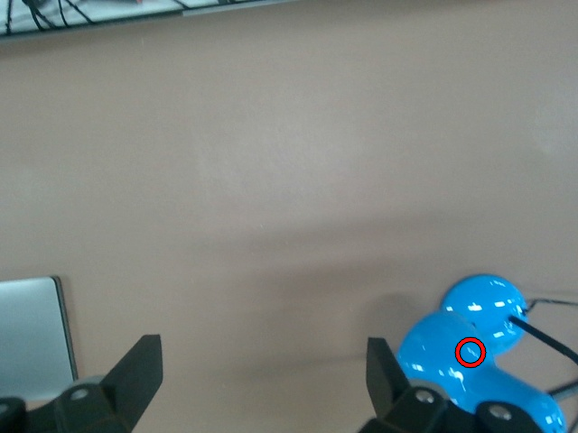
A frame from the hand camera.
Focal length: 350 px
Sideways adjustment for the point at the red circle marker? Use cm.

Right 18.9 cm

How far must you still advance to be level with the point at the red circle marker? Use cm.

16.7 cm

